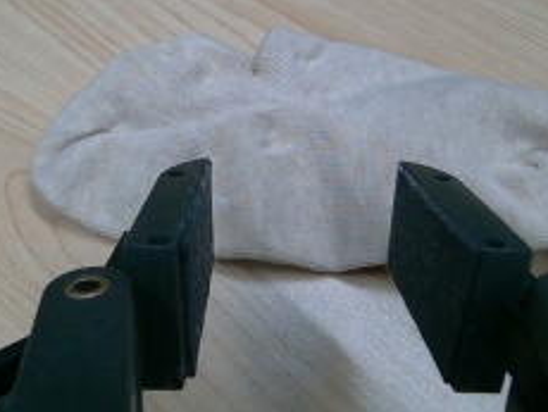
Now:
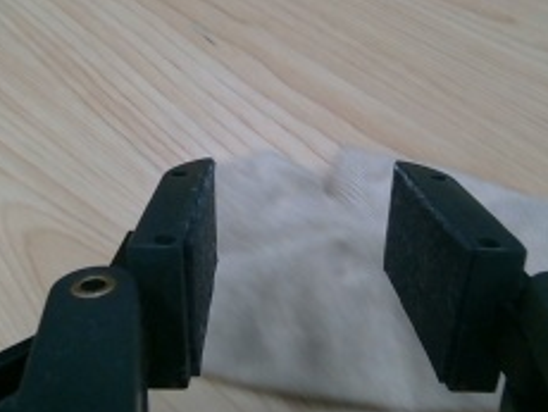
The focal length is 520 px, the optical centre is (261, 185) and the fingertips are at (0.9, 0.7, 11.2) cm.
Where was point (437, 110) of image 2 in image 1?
[376, 3]
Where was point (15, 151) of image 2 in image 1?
out of view
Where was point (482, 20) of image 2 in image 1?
out of view
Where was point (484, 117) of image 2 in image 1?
[424, 9]
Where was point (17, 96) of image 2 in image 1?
out of view
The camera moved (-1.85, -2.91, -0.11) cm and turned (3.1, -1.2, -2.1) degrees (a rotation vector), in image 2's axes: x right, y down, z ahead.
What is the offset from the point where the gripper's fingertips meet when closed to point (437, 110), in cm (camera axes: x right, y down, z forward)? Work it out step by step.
Match in image 1: (376, 3)
Lens distortion: small
Without the rotation = (376, 3) rotated by (-3.1, 1.2, 2.1) degrees = (391, 38)
Shift in y = 38 - 110 = -72 px
Pixels from centre = 38 - 185 = -147 px
Depth = (focal length * move down - pixels from centre * move ahead) / shift = (520 * (-2.91) - (-147) * (-0.11)) / (-72) = (-1513.2 - 16.17) / (-72) = -1529.37 / (-72) = 21.2 cm
Right of the camera = (x - centre x) * depth / focal length = (437 - 261) * 21.2 / 520 = 7.2 cm
Down from the camera = (y - centre y) * depth / focal length = (110 - 185) * 21.2 / 520 = -3.1 cm
Offset = (right, down, depth) - fingertips = (7.2, -3.1, 21.2) - (0.9, 0.7, 11.2) = (6.3, -3.8, 10.0) cm
If I closed now, would that point be between the fingertips? no
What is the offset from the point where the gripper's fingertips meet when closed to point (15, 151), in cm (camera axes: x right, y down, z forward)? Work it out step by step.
Match in image 1: out of view, so can't triangulate
Depth ≈ 18.4 cm
Right of the camera = (x - centre x) * depth / focal length = (15 - 261) * 18.4 / 520 = -8.7 cm
Down from the camera = (y - centre y) * depth / focal length = (151 - 185) * 18.4 / 520 = -1.2 cm
Offset = (right, down, depth) - fingertips = (-8.7, -1.2, 18.4) - (0.9, 0.7, 11.2) = (-9.6, -1.9, 7.2) cm
If I closed now, would that point be between the fingertips? no
